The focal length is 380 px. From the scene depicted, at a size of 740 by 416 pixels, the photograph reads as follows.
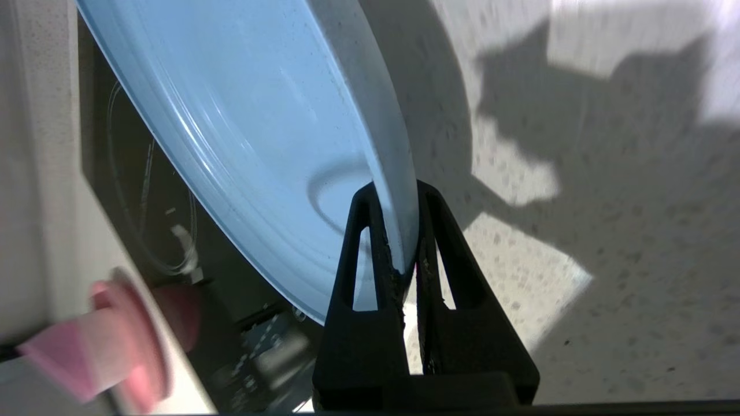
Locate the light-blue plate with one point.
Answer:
(260, 133)

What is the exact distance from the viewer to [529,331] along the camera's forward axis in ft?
0.54

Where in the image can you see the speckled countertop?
(606, 278)

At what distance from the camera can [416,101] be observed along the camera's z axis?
0.579 feet
